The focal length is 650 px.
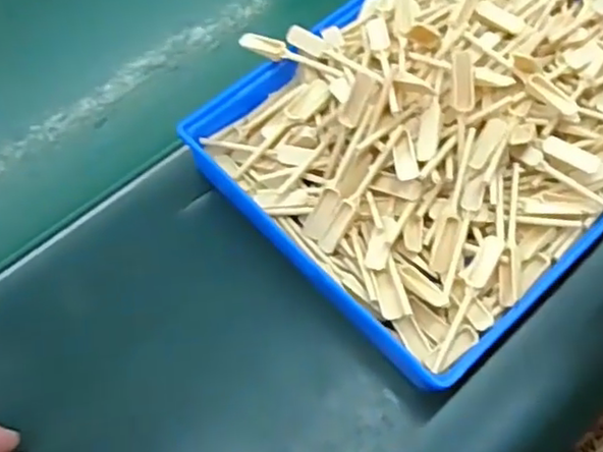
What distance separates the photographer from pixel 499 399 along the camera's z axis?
395mm

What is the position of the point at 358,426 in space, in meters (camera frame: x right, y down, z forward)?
(0.033, 0.116, 0.380)

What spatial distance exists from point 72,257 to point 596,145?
0.34 meters

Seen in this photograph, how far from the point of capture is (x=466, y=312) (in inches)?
14.77

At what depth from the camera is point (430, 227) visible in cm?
40.1

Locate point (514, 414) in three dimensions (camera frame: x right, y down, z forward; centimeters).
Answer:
(12.8, 11.3, 39.5)

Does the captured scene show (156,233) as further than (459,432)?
Yes

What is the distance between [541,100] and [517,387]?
0.587 feet

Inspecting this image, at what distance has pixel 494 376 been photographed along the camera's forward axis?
398 millimetres

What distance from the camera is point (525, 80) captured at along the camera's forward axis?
40.9 centimetres

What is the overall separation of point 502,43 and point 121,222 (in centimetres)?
28.4

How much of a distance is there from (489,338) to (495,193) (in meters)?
0.09

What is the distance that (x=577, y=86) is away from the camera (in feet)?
1.41

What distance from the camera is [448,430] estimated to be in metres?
0.38

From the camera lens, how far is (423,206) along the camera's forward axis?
0.40 metres

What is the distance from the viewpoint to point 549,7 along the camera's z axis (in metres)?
0.46

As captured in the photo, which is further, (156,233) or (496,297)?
(156,233)

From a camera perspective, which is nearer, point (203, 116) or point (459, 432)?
point (459, 432)

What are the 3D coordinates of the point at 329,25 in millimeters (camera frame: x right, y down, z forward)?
(20, -146, 468)

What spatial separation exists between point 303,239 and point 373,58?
0.13 metres

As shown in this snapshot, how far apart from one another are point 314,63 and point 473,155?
0.12m
